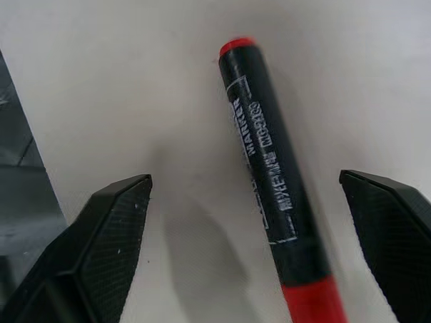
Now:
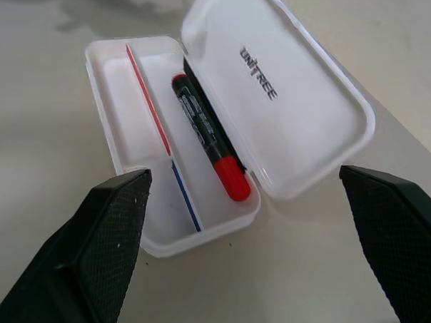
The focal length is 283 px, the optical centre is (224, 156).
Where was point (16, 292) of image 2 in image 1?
on the gripper
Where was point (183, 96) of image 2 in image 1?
moved
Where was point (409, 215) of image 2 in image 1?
on the gripper
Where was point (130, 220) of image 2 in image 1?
on the gripper
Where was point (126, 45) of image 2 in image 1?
out of view
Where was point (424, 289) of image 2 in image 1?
on the gripper
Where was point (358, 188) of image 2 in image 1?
on the gripper
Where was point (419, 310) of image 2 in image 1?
on the gripper
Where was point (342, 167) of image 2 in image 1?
on the gripper
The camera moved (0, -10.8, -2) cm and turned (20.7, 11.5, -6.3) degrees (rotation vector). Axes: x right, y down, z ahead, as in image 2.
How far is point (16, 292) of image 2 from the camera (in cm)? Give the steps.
In image 1: it moves with the camera, so can't triangulate
Depth by eye ~ 5.3 cm
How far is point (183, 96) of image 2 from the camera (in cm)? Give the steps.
In image 1: it moved, so can't triangulate
Depth by eye ~ 23.2 cm
